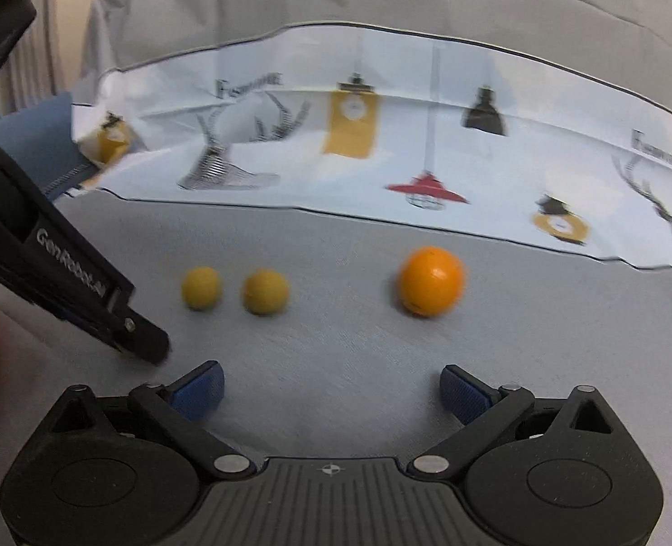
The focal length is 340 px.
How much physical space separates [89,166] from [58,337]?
14.79 inches

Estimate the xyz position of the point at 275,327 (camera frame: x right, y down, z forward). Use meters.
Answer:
(-0.033, 0.030, 0.184)

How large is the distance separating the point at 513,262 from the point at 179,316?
23.3 cm

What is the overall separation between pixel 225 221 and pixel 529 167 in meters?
0.34

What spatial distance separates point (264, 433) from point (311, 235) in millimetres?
162

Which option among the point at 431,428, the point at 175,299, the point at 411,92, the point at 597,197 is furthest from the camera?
the point at 411,92

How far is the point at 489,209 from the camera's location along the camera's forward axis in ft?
0.96

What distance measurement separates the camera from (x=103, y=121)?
0.37m

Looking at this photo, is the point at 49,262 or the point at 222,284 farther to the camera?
the point at 222,284

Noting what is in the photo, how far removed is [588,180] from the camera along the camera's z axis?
32.2 cm

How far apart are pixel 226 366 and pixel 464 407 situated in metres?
0.12

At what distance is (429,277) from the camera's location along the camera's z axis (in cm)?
17.7

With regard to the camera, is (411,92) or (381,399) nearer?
(381,399)

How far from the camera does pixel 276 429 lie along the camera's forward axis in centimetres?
13.3

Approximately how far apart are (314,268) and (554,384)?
164 mm

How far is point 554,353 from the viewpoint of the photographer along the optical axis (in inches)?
6.19

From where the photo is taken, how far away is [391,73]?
0.36 metres

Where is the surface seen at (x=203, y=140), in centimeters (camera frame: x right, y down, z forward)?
(-19.0, -19.3, 43.6)

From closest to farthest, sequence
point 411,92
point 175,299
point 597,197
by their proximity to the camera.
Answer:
1. point 175,299
2. point 597,197
3. point 411,92

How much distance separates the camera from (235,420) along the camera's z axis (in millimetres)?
136

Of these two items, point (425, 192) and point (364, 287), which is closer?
point (364, 287)

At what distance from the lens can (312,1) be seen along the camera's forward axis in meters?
0.33

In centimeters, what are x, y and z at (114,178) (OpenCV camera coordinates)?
(-30.3, -13.3, 38.0)
